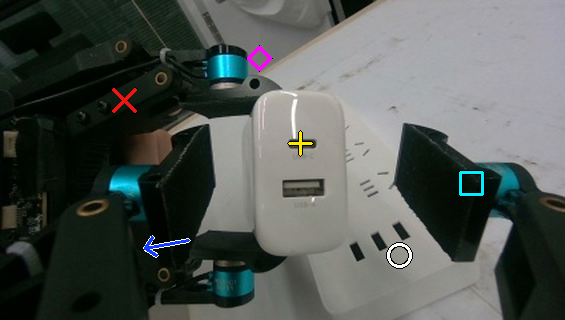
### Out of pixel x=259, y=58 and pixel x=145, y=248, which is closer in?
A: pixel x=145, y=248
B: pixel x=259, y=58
A

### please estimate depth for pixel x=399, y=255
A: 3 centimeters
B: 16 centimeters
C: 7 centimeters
B

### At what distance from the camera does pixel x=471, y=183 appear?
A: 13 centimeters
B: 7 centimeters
B

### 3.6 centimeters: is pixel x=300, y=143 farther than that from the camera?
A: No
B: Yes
B

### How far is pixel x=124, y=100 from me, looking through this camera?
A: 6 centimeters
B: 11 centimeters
B

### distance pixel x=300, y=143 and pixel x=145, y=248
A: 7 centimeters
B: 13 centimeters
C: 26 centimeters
A

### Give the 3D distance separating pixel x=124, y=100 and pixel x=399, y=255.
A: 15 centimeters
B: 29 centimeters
A

